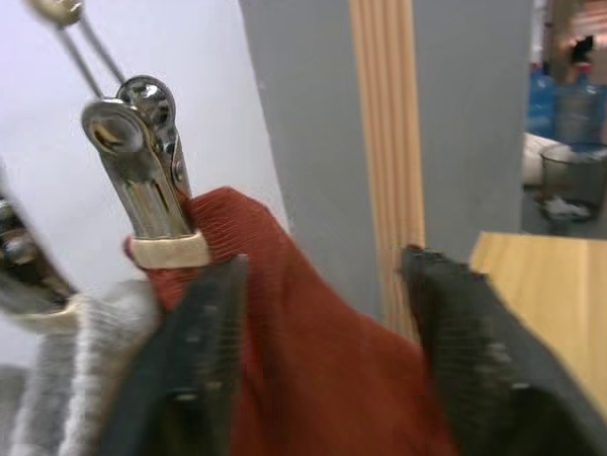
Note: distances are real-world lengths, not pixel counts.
distance the point at (483, 259) and the point at (424, 322)
A rough figure will do.

roughly 14 inches

Say the depth of the point at (518, 321). A rough figure will do.

roughly 3 inches

What depth does the camera see the point at (424, 322) at? A rough figure will do.

roughly 3 inches

which is deeper the point at (585, 346) or the point at (433, 289)

the point at (585, 346)

What depth does the camera see the point at (483, 259) at? A rough figure will do.

roughly 16 inches

